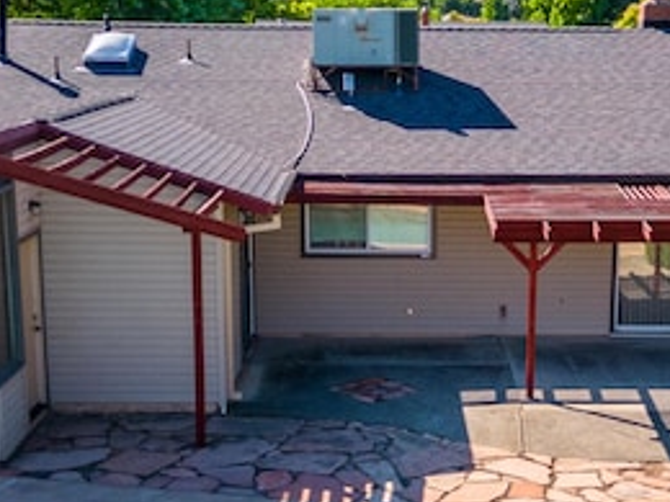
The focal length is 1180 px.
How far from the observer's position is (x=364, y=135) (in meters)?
18.5

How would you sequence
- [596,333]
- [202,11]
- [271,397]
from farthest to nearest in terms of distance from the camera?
1. [202,11]
2. [596,333]
3. [271,397]

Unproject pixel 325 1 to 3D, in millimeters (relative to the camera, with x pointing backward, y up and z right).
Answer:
(-66773, 13863, -428)

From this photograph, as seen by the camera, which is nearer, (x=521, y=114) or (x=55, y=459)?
(x=55, y=459)

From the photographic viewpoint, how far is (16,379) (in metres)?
13.7

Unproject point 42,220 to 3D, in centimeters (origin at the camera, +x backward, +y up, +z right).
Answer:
(-1465, 36, -351)

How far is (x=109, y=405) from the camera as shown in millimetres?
15105

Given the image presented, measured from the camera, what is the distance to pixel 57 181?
12.4m

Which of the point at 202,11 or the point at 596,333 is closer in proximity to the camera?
the point at 596,333

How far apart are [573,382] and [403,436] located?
127 inches

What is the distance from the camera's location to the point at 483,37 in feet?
71.0

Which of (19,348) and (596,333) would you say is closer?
(19,348)

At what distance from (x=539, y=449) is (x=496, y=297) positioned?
488 cm

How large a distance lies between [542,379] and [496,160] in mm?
3531

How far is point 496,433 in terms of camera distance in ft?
46.5

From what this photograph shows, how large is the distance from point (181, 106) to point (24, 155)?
7.08 m

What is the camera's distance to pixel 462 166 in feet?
57.6

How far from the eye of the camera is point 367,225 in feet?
60.1

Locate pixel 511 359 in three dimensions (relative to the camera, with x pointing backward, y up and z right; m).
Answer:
(-17.24, -1.60, 2.61)

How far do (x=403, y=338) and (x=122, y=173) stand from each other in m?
5.83

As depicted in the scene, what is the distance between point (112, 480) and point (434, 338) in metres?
6.90

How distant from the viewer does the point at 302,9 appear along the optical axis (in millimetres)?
54556

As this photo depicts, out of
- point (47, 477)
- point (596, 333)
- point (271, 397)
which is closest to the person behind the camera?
point (47, 477)
